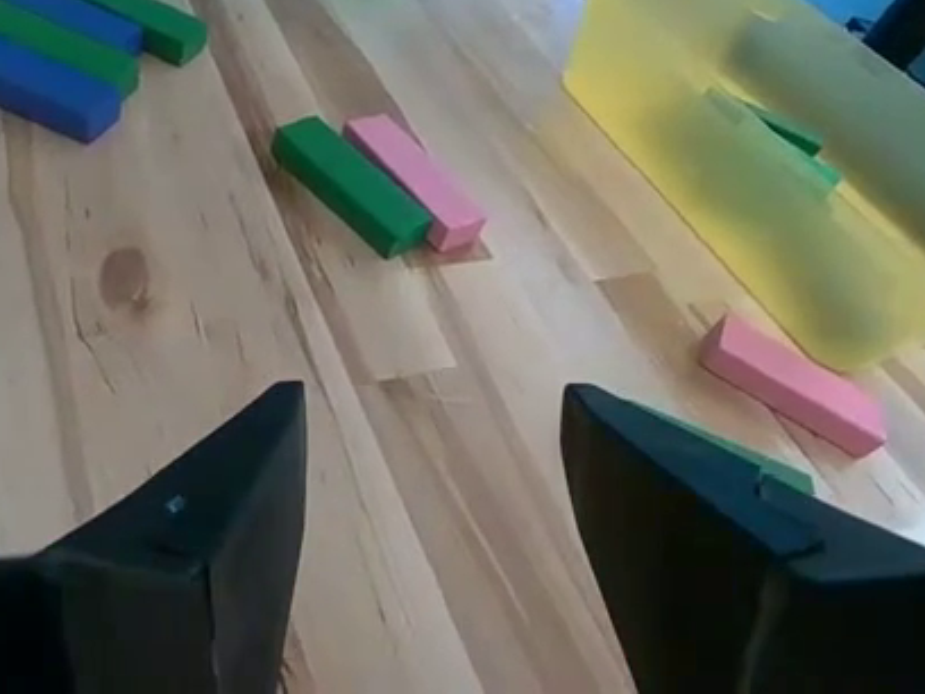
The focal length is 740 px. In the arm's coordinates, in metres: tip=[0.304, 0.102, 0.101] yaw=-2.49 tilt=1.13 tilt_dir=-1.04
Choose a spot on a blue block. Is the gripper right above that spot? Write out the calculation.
Blue block: pixel (44, 91)
Going straight down, the gripper lands at: (311, 654)
Gap right in the image ≈ -0.123 m
Gap up in the image ≈ 0.193 m
Image right, in the arm's axes = (cos(yaw), sin(yaw)) = (cos(-2.49), sin(-2.49)) = (-0.795, -0.606)
Image up, in the arm's axes = (-sin(yaw), cos(yaw)) = (0.606, -0.795)
Move = gap right · image right + gap up · image up = -0.123 · (-0.795, -0.606) + 0.193 · (0.606, -0.795) = (0.215, -0.079) m
Target = tip + move = (0.304, 0.102) + (0.215, -0.079) = (0.519, 0.023) m
Length of the move = √(0.215² + (-0.079)²) = 0.229 m
Lined up (within 0.02 m)? 0.229 ≥ 0.02, so no
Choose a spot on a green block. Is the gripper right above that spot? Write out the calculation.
Green block: pixel (320, 159)
Going straight down, the gripper lands at: (311, 654)
Gap right in the image ≈ -0.011 m
Gap up in the image ≈ 0.192 m
Image right, in the arm's axes = (cos(yaw), sin(yaw)) = (cos(-2.49), sin(-2.49)) = (-0.795, -0.606)
Image up, in the arm's axes = (-sin(yaw), cos(yaw)) = (0.606, -0.795)
Move = gap right · image right + gap up · image up = -0.011 · (-0.795, -0.606) + 0.192 · (0.606, -0.795) = (0.125, -0.146) m
Target = tip + move = (0.304, 0.102) + (0.125, -0.146) = (0.429, -0.044) m
Length of the move = √(0.125² + (-0.146)²) = 0.192 m
Lined up (within 0.02 m)? 0.192 ≥ 0.02, so no
